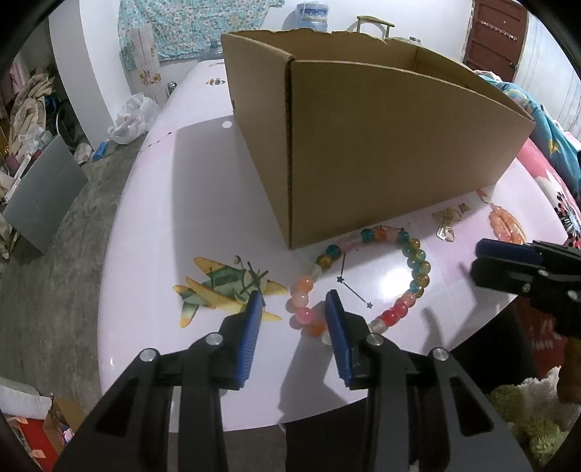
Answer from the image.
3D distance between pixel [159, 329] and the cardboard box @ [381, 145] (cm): 15.9
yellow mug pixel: no yellow mug visible
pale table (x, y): [153, 225]
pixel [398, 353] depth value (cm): 6.4
